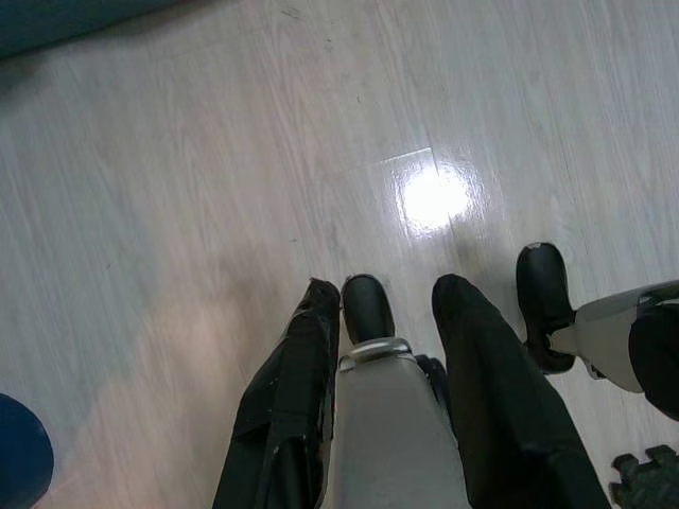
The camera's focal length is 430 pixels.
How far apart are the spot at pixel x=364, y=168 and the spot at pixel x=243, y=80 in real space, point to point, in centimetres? 22.3 centimetres
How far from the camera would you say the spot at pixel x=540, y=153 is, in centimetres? 62.0 centimetres
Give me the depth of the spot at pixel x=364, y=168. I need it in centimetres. 63.4 centimetres
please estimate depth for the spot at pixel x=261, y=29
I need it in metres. 0.630 metres
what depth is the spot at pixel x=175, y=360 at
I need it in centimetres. 66.3 centimetres
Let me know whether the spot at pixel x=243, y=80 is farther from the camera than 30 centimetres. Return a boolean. True
